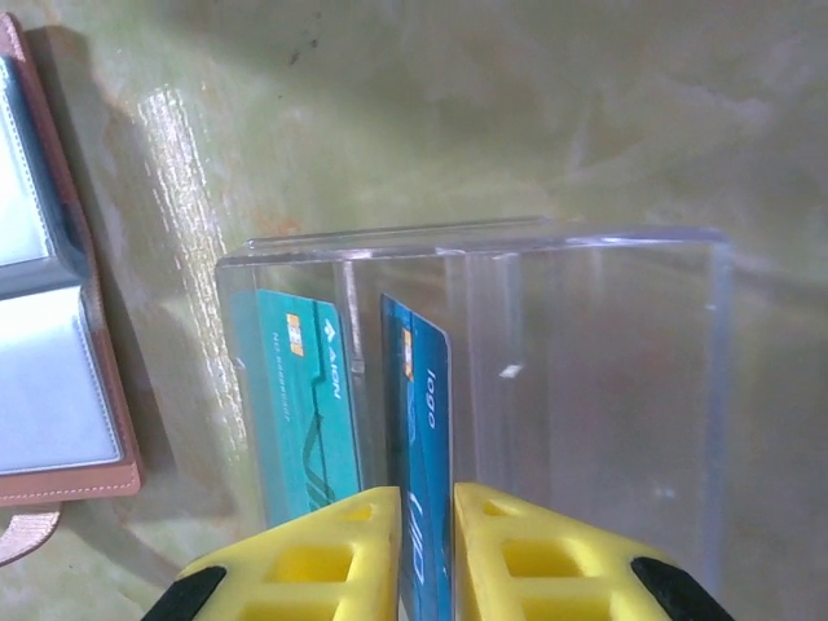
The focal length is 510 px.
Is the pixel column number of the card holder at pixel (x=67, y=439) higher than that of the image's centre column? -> no
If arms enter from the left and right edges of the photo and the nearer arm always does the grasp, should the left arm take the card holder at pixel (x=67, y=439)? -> yes
